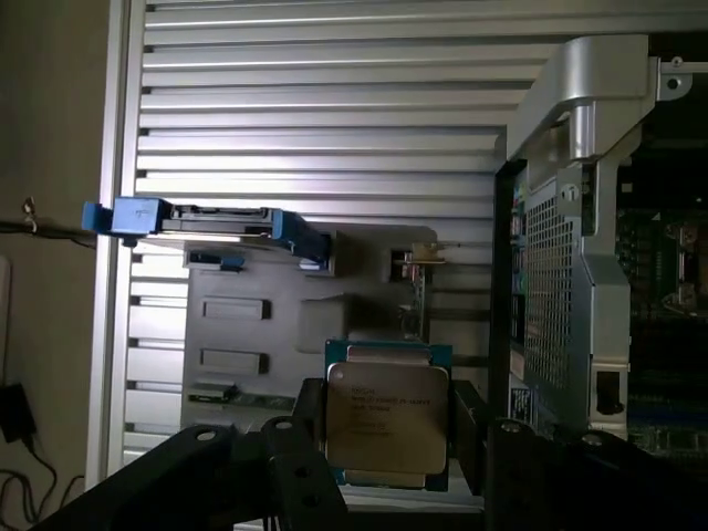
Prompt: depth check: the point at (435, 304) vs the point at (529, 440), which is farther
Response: point at (435, 304)

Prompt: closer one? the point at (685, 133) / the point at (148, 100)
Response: point at (685, 133)

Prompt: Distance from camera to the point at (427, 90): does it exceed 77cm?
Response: Nope

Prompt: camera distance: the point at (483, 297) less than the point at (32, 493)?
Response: Yep

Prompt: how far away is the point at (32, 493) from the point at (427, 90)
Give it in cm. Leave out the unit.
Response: 164.8

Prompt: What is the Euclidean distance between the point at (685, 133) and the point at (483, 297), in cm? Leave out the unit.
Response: 18.9

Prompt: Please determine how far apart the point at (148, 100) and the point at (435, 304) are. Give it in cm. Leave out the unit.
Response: 32.9

